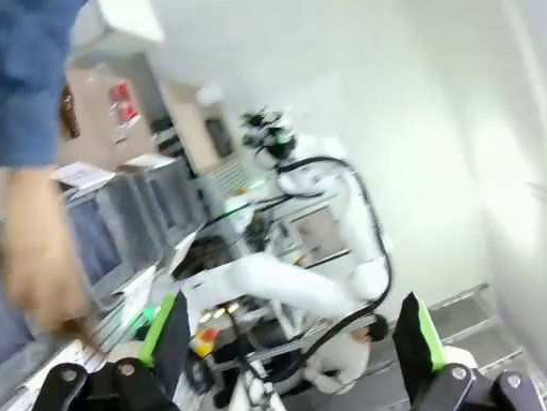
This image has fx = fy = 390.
From the viewpoint of this photo, the surface at (248, 197) is 2.28 m away.
The surface at (308, 177) and the surface at (359, 140) differ in depth, and the closer of them is the surface at (308, 177).
The surface at (309, 89) appears at a camera distance of 3.02 m.
The Euclidean distance from the surface at (384, 3) to the surface at (308, 177) measures 2.44 m.
